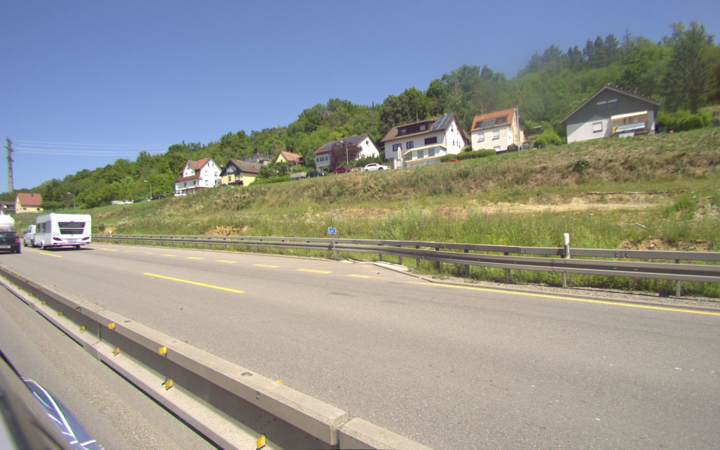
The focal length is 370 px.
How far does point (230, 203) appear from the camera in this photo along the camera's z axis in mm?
62419

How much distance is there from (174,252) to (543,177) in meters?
33.8

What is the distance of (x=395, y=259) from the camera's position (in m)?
15.1

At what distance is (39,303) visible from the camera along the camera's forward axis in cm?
697

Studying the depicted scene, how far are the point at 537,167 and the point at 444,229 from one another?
82.0 ft

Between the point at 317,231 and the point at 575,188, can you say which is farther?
the point at 575,188

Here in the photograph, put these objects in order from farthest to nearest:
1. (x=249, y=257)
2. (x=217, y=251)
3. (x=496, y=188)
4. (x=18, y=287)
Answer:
1. (x=496, y=188)
2. (x=217, y=251)
3. (x=249, y=257)
4. (x=18, y=287)

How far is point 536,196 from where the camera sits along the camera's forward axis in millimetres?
34241

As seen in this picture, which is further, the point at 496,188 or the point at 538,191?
the point at 496,188

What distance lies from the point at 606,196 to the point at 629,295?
2816 cm

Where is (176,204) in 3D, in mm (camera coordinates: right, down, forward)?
(-33975, -3479, 71214)

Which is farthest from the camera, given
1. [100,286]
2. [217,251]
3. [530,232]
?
[217,251]

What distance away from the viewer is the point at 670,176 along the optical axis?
1205 inches

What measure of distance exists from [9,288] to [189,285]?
4.07 metres

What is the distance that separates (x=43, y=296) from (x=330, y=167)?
71208mm

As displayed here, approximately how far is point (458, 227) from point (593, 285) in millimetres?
10002

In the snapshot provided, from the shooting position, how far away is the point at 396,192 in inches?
1801

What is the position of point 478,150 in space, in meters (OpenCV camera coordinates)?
(20.46, -11.78, 61.64)

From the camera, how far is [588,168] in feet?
116

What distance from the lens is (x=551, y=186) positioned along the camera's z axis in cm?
3536

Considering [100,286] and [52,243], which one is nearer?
[100,286]

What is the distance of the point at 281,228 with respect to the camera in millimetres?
28705

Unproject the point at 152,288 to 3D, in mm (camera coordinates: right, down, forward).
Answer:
(-5171, 1607, 9577)
